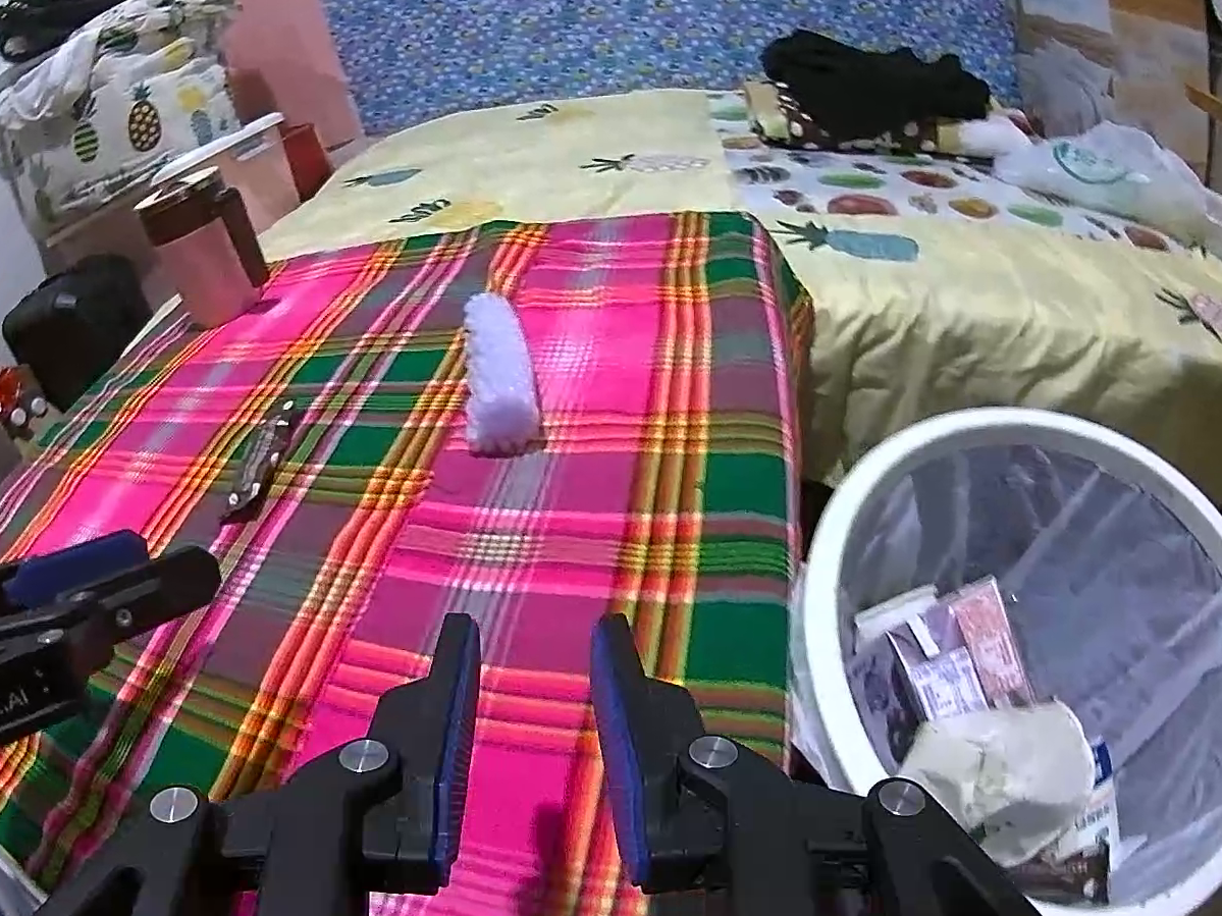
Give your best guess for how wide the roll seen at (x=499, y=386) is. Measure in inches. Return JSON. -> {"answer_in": 1.3}
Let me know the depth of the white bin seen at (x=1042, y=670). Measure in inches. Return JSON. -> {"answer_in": 9.9}
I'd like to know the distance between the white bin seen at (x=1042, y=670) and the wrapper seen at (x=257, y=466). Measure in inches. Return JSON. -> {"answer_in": 18.0}
